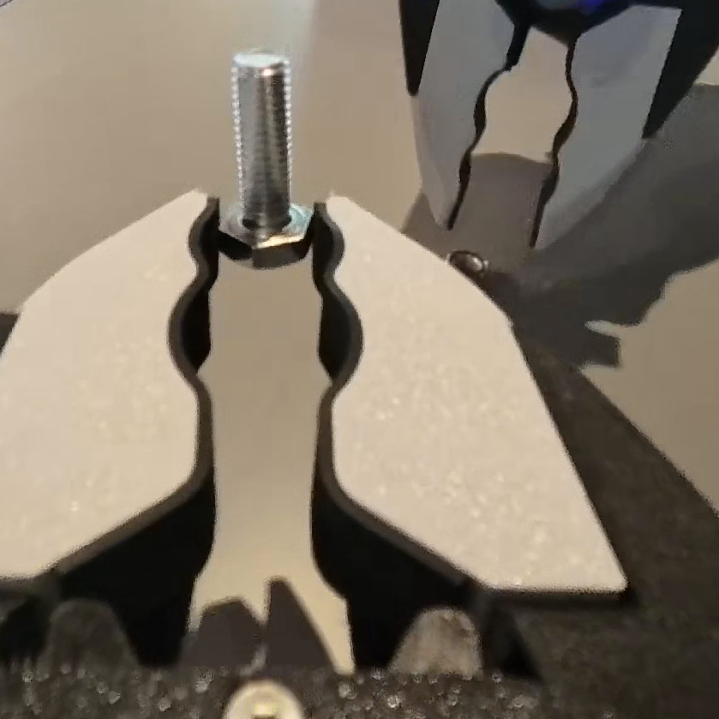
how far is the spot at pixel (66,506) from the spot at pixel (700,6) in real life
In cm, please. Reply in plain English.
The distance of the spot at pixel (700,6) from the spot at pixel (66,506) is about 22.1 cm.
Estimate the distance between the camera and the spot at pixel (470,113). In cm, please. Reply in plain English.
The camera is separated from the spot at pixel (470,113) by 23.5 cm.
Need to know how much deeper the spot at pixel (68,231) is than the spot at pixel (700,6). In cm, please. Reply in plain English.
The offset in depth of the spot at pixel (68,231) relative to the spot at pixel (700,6) is 7.8 cm.
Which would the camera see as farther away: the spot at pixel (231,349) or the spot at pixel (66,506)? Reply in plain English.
Of the spot at pixel (231,349) and the spot at pixel (66,506), the one with the larger depth is the spot at pixel (231,349).
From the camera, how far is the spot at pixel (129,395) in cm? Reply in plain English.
In camera coordinates, the spot at pixel (129,395) has a depth of 8.0 cm.
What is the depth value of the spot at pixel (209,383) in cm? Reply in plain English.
The picture puts the spot at pixel (209,383) at a depth of 24.2 cm.
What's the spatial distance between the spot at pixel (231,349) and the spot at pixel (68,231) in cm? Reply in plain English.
distance from the spot at pixel (231,349) to the spot at pixel (68,231) is roughly 9.8 cm
